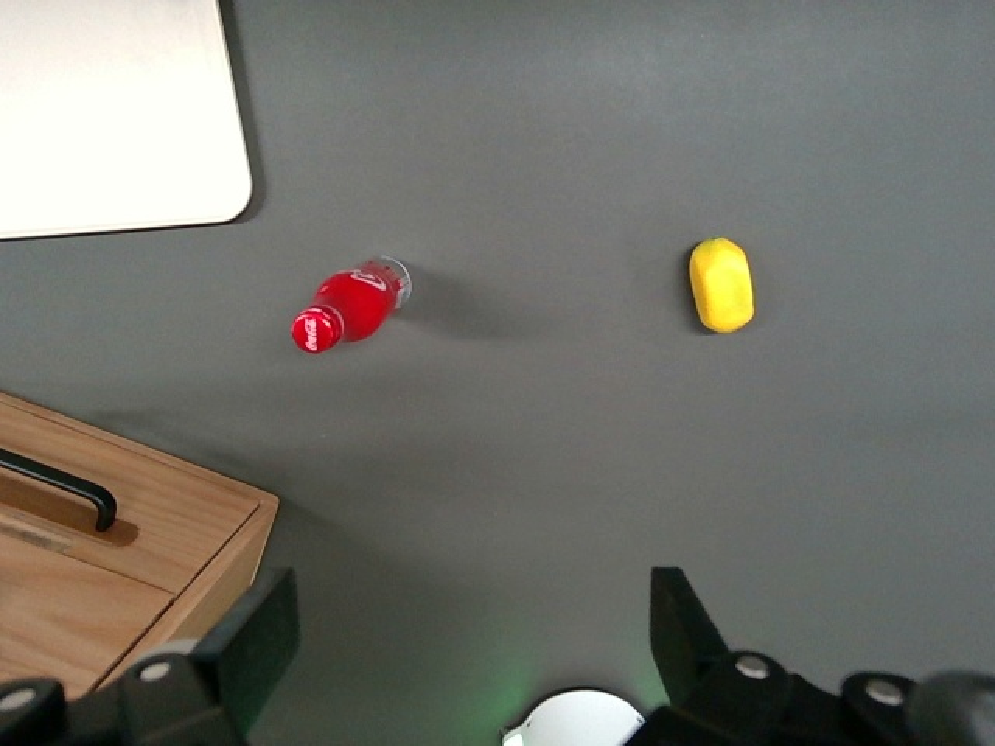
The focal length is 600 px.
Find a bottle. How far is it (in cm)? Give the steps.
Pixel: (353, 302)
Endpoints: (326, 279), (374, 330)
Span in pixels = √((374 - 326)² + (330 - 279)²) = 70 px
Physical span ≈ 4.9 cm
Distance from the camera = focal length · physical span / span in pixels = 600 · 4.9 / 70 = 42.0 cm
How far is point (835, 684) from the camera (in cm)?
66.8
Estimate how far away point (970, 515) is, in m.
0.601
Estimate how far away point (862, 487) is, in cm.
59.3
